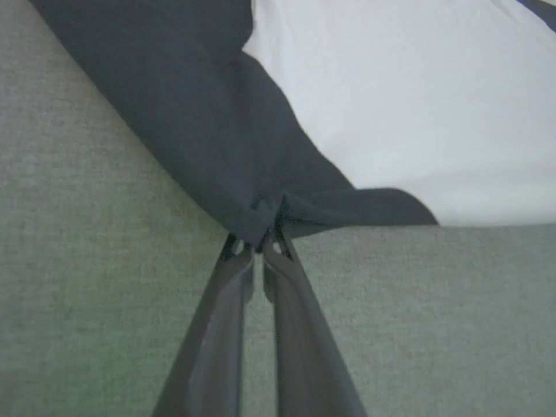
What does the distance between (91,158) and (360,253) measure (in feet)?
0.459

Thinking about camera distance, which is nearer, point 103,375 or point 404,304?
point 103,375

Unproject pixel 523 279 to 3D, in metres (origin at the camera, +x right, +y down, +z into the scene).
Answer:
(0.160, 0.046, 0.198)

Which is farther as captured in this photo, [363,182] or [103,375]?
[363,182]

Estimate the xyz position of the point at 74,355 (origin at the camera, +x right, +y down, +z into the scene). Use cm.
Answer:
(-8.0, 5.9, 10.4)

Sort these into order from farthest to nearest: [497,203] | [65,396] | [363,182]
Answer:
[497,203]
[363,182]
[65,396]

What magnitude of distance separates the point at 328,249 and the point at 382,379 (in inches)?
2.74

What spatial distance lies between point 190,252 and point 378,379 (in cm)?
11.3

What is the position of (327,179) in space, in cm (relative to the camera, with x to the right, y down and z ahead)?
(2.7, -1.7, 16.4)

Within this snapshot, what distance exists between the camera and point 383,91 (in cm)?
19.6

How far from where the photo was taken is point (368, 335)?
0.150m

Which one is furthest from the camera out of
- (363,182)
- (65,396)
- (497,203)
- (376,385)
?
(497,203)

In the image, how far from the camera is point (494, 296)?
7.32 inches

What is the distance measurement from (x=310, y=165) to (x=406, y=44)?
0.442 ft

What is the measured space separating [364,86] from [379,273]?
0.121 metres

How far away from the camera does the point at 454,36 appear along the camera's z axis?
23.2 centimetres

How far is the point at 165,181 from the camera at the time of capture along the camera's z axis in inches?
5.07

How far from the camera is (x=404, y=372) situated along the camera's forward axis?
0.155m

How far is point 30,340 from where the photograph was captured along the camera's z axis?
99 mm

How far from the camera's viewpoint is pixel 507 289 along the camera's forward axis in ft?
0.627

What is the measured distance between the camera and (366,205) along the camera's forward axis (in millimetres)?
163

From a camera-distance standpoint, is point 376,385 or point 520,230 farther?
point 520,230

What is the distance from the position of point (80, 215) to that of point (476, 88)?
0.274 meters
